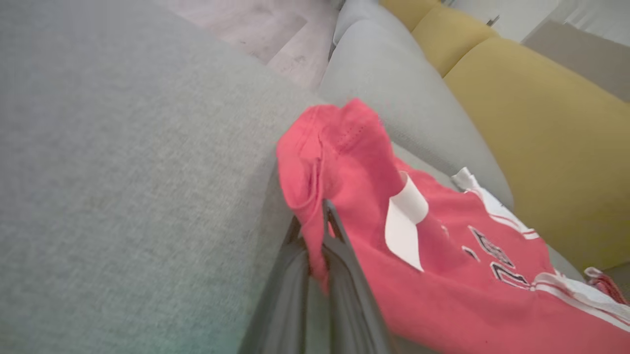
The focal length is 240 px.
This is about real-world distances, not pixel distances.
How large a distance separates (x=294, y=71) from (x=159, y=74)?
3.777 ft

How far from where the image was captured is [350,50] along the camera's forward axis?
31.41 inches

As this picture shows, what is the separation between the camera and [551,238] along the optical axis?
0.594 metres

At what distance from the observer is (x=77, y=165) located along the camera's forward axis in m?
0.114

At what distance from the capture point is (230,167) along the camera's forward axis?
0.158m

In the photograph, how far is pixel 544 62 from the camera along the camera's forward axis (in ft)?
2.767

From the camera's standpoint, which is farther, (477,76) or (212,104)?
(477,76)

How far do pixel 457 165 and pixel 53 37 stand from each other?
643 mm

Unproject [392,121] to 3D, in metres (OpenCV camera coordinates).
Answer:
(0.161, -0.139, 0.500)

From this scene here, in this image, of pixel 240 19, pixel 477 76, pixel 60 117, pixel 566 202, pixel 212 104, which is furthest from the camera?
pixel 240 19

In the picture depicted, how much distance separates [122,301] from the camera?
0.309 feet

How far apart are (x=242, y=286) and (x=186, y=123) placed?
0.381 feet

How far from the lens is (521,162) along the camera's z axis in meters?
0.716

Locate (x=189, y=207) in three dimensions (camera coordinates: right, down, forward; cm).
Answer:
(-6.8, 1.1, 13.0)

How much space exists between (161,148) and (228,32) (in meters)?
1.231

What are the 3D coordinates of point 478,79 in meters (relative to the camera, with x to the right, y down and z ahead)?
(0.764, -0.504, 1.096)

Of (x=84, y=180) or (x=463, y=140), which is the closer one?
(x=84, y=180)

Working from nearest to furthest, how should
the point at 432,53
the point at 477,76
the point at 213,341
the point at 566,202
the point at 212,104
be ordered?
the point at 213,341 → the point at 212,104 → the point at 566,202 → the point at 477,76 → the point at 432,53

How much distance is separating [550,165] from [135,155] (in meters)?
0.908

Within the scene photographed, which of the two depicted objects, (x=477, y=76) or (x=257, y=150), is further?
(x=477, y=76)

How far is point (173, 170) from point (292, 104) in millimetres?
151

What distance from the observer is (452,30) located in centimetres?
151.2

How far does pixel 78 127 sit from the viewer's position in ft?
0.413
